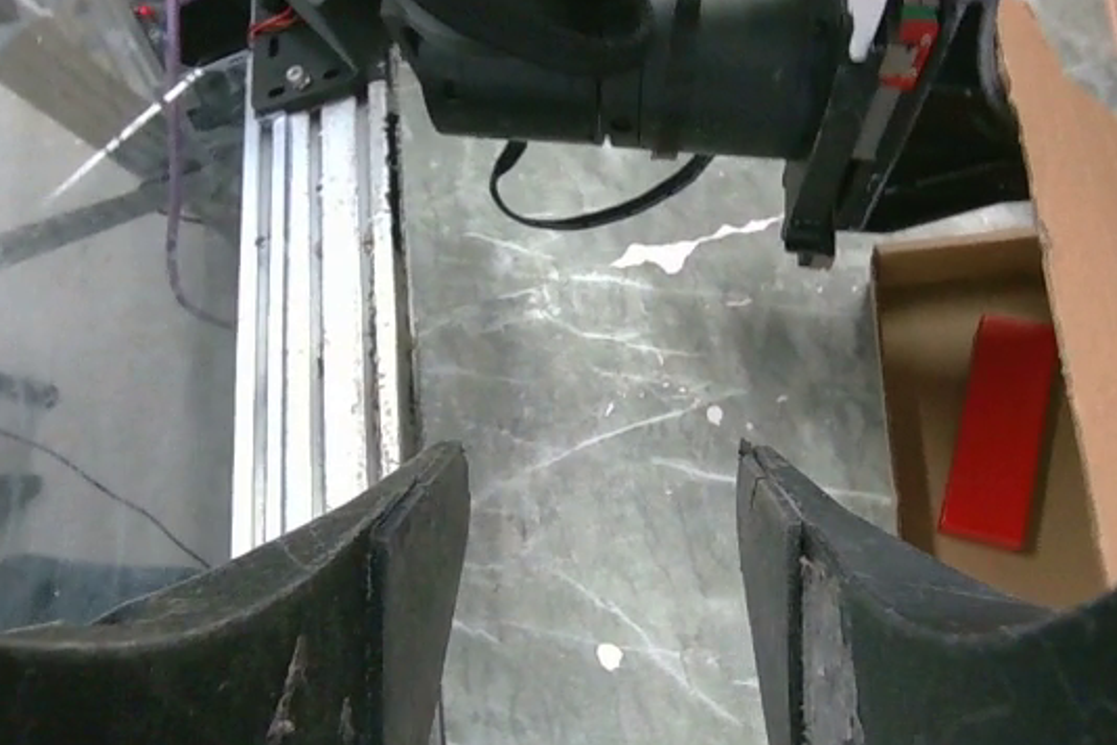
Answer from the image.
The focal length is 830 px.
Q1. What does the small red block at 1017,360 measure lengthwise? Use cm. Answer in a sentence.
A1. The physical length of the small red block at 1017,360 comes to roughly 8.8cm.

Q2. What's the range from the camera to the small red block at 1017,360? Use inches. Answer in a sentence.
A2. The distance from the camera to the small red block at 1017,360 is 12.4in.

